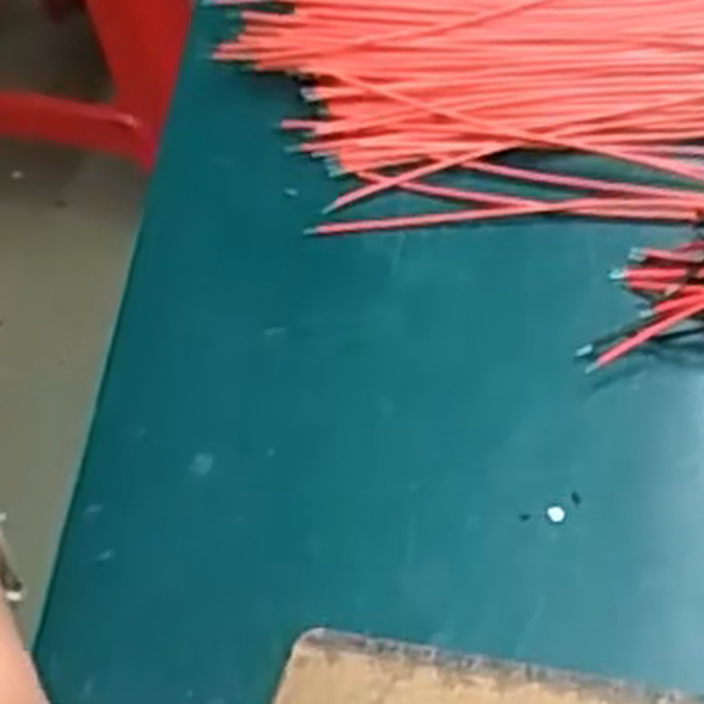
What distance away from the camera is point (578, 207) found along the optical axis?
325 mm

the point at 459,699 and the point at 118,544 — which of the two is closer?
the point at 459,699

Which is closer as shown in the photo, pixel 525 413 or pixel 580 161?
pixel 525 413

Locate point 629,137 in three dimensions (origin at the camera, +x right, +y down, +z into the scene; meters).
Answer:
(0.074, -0.057, 0.335)

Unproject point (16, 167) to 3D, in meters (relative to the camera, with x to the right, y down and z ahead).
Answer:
(-0.386, -0.212, 1.525)

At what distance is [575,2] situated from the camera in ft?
1.191

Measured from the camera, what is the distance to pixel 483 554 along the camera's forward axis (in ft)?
0.872

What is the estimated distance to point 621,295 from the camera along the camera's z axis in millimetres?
302

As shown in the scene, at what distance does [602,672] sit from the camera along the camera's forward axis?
0.243 metres

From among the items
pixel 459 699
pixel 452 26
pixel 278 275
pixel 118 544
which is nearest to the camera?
pixel 459 699

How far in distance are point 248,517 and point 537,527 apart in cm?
6.3

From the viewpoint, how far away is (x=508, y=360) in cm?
29.6

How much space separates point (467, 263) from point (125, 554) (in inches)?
4.30

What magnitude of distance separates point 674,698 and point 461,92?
0.177 m

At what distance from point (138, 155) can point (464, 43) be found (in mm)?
1074

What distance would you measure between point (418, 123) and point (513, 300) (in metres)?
0.065

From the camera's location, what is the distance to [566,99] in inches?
13.49

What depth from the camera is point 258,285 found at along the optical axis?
0.320 metres

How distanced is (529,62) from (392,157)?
48 millimetres

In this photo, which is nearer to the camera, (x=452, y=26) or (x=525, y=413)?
(x=525, y=413)

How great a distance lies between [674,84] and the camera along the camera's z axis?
13.46 inches

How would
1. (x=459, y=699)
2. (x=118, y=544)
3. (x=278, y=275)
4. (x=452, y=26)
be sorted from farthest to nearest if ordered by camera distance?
1. (x=452, y=26)
2. (x=278, y=275)
3. (x=118, y=544)
4. (x=459, y=699)

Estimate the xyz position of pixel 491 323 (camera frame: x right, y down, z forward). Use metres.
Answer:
(0.034, -0.007, 0.303)
